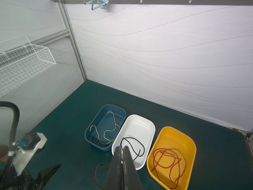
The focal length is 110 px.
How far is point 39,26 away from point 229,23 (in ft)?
2.890

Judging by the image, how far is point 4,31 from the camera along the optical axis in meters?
0.448

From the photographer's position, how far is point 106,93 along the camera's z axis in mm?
857

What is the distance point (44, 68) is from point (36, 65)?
63mm

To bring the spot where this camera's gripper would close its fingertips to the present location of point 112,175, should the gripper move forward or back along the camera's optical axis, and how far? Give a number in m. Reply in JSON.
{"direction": "back", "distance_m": 0.032}

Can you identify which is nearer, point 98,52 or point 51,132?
point 51,132

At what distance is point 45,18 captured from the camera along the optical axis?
1.899 ft

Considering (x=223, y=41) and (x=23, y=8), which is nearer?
(x=223, y=41)

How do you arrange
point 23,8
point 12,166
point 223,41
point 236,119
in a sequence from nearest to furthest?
point 12,166, point 223,41, point 23,8, point 236,119

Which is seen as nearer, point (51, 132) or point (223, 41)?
point (223, 41)

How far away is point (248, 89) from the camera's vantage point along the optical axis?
50.5 cm

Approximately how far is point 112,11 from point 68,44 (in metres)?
0.417

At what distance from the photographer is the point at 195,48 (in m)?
0.486

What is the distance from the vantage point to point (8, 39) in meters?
0.468

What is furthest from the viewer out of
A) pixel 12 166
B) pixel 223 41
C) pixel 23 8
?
pixel 23 8

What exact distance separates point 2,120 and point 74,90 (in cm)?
45.9

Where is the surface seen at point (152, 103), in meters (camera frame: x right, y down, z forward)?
(0.186, 0.054, 0.774)

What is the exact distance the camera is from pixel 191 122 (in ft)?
2.195

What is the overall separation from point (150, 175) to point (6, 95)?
31.13 inches

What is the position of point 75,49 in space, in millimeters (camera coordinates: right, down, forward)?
(-391, -330, 796)

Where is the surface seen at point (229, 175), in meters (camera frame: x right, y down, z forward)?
(0.448, 0.327, 0.493)

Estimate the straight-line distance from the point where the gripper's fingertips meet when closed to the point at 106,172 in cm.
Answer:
50.3

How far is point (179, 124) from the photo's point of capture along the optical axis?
2.183 feet

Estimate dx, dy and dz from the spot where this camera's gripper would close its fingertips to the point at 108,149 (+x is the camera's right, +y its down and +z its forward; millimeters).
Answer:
(-87, 213, 453)

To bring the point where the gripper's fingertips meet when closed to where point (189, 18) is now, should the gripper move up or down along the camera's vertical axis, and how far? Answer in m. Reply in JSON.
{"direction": "up", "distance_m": 0.335}

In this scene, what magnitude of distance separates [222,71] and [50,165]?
916 millimetres

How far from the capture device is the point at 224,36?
16.62 inches
